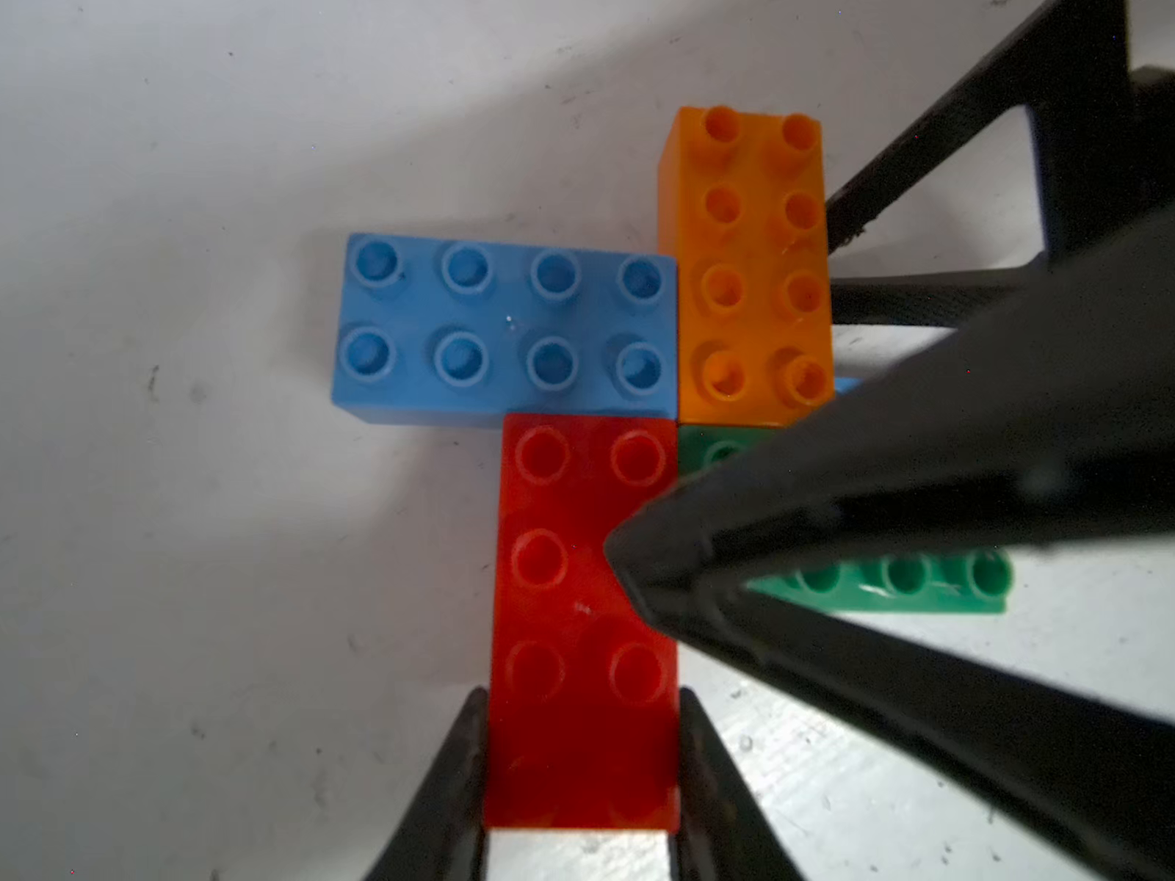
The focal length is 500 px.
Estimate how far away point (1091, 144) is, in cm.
9.6
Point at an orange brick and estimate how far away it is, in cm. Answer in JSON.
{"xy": [741, 163], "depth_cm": 10.0}
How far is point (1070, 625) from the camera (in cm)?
13.3
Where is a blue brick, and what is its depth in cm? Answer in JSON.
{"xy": [482, 332], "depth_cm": 9.0}
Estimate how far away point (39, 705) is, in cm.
11.1
